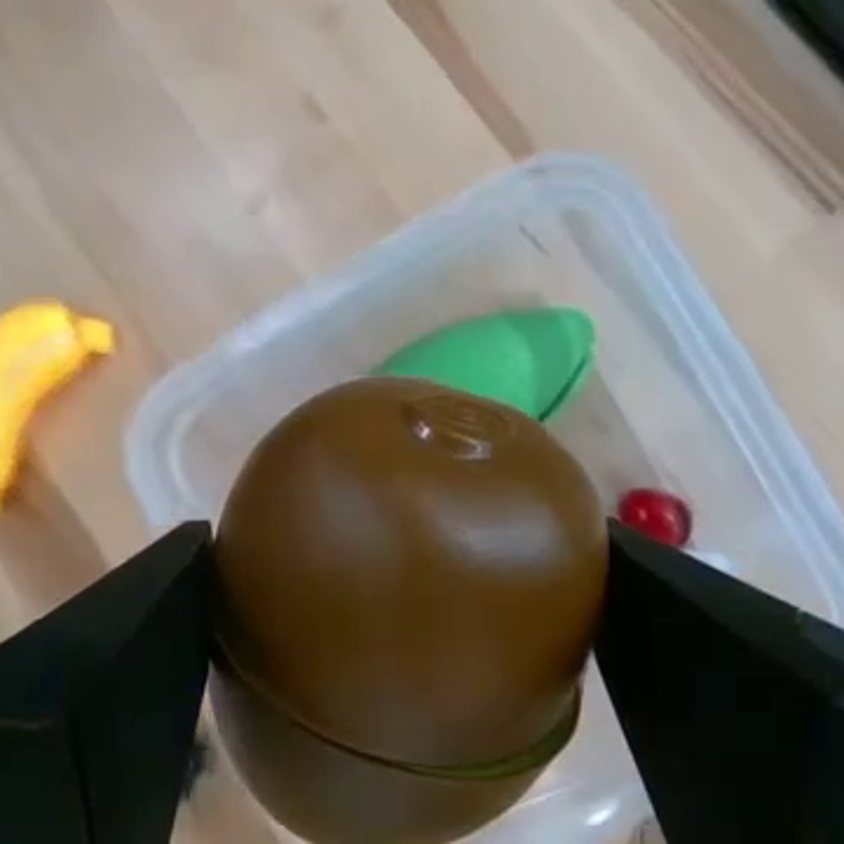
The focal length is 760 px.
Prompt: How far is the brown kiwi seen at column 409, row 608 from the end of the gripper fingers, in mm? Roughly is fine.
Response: About 28 mm.

